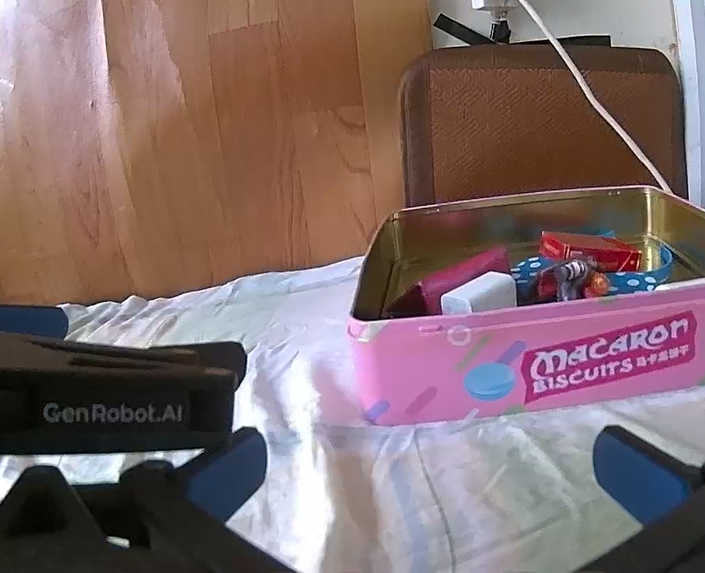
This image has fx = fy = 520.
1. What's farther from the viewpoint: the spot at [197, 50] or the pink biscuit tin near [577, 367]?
The spot at [197, 50]
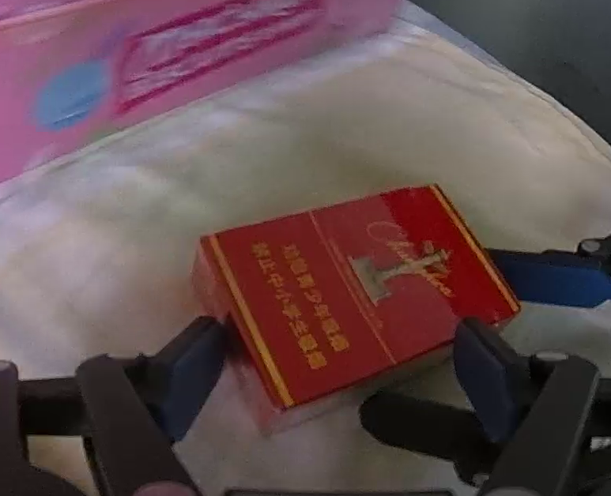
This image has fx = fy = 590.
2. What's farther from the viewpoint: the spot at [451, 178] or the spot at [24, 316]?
The spot at [451, 178]
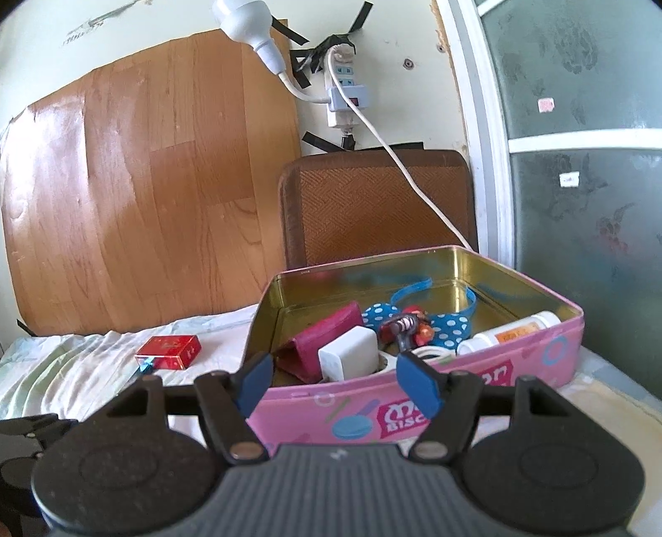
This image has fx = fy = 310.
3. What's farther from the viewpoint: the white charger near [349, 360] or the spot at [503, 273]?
The spot at [503, 273]
